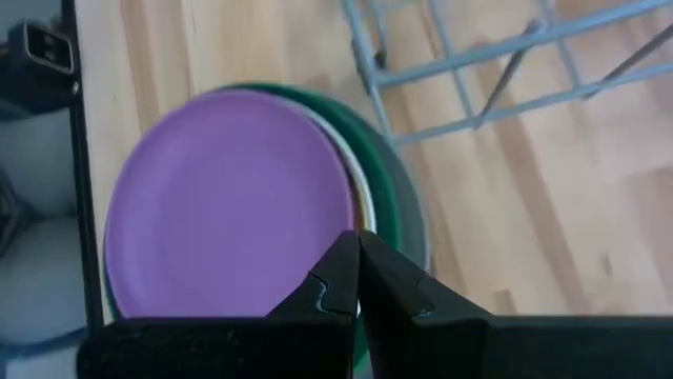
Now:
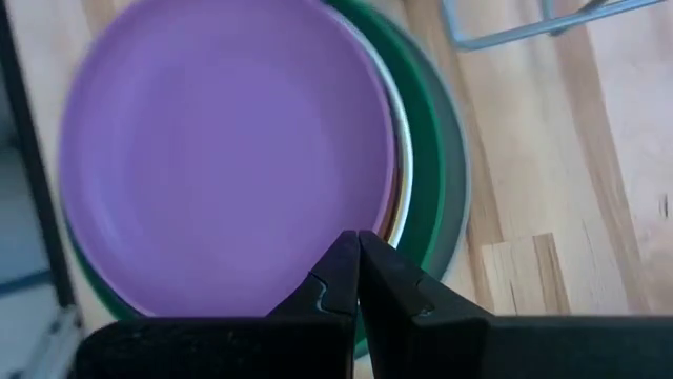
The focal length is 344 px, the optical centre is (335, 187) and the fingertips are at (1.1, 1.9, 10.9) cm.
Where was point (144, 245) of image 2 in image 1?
[161, 297]
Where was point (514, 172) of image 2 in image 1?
[471, 235]
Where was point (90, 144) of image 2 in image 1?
[132, 215]
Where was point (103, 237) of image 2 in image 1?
[131, 289]
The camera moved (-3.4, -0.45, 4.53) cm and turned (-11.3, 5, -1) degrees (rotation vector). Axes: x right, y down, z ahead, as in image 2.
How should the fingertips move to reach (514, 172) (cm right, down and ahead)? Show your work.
Same point in image 1: (471, 235)
Lens distortion: small
Corrected for the turn = (471, 235) rotated by (11.3, -5, 1) degrees = (436, 168)
Disparity in x = 436 − 514 = -78 px
Pixels from centre = 436 − 335 = 101 px
Depth = (focal length × move right − pixels from centre × move ahead) / disparity = (344 × (-3.4) − 101 × 4.53) / (-78) = (-1169.6 − 457.53) / (-78) = -1627.13 / (-78) = 20.9 cm
Right of the camera = (x − centre x) × depth / focal length = (514 − 335) × 20.9 / 344 = 10.9 cm
Down from the camera = (y − centre y) × depth / focal length = (172 − 187) × 20.9 / 344 = -0.9 cm
From the fingertips = (right, down, depth) − fingertips = (10.9, -0.9, 20.9) − (1.1, 1.9, 10.9) = (9.8, -2.8, 10.0) cm
Between the fingers? no
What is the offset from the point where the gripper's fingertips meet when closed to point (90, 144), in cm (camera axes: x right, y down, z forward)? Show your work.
Same point in image 1: (132, 215)
Lens distortion: small
Corrected for the turn = (132, 215) rotated by (11.3, -5, 1) degrees = (88, 142)
Disparity in x = 88 − 90 = -2 px, too small to triangulate
Depth by eye ≈ 21.5 cm
Right of the camera ≈ -15.5 cm
Down from the camera ≈ -2.7 cm
From the fingertips = (right, down, depth) − fingertips = (-15.5, -2.7, 21.5) − (1.1, 1.9, 10.9) = (-16.6, -4.6, 10.6) cm
Between the fingers? no
